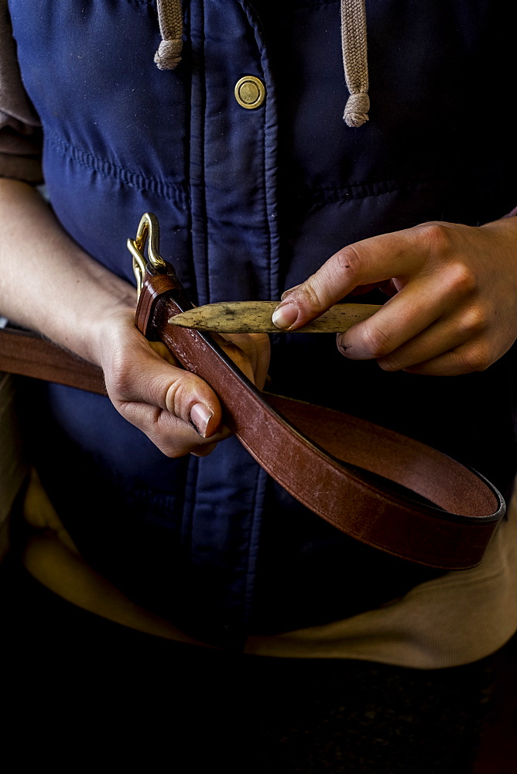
Query: how long the metal hardware at pixel column 152, row 248 is?
Result: 4.4 cm
